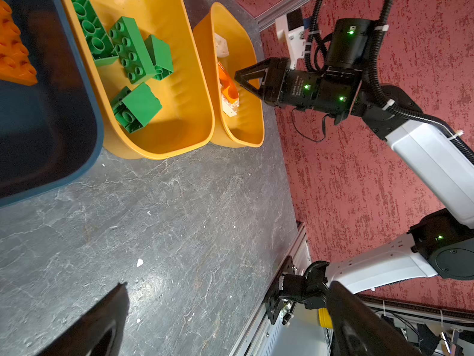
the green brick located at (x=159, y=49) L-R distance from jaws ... left: 9.5 centimeters
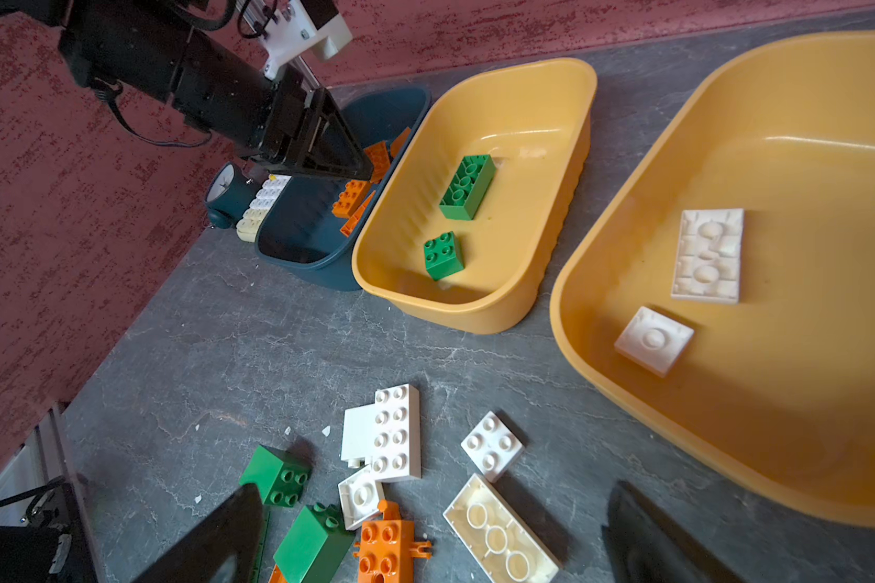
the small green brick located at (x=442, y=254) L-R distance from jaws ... right: 1.1 centimeters
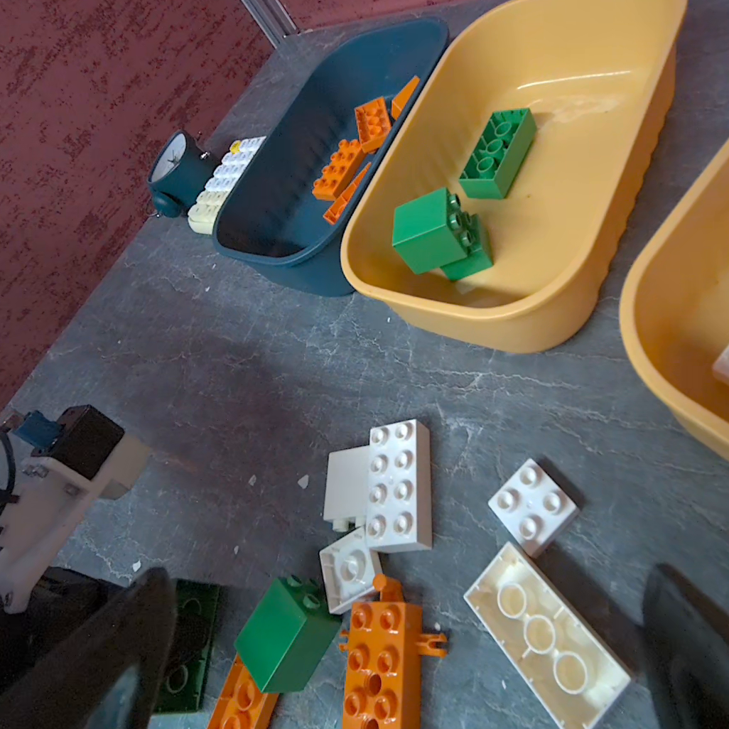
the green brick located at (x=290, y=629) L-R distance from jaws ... left: 5.6 centimeters
